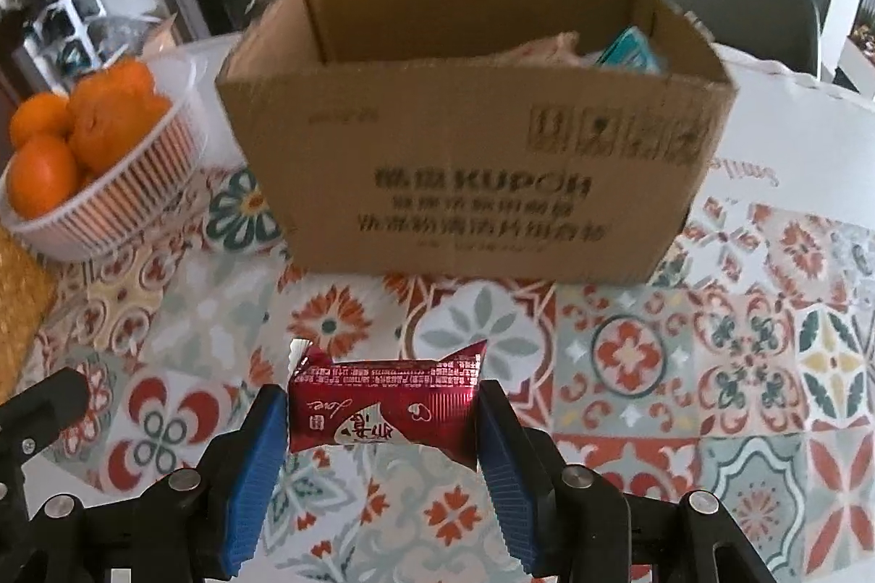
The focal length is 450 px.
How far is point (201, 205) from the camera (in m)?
0.36
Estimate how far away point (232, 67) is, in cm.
18.8
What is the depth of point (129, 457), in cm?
24.7
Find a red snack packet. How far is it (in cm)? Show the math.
Location: (357, 401)
Opposite edges: (288, 390), (471, 404)
Apparent span = sqrt((471 - 288)^2 + (404 - 390)^2) = 184 px
True span: about 4.7 cm
Distance = focal length * true span / apparent span = 450 * 4.7 / 184 = 11.5 cm
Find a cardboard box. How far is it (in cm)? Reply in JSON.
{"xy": [393, 150], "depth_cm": 19.3}
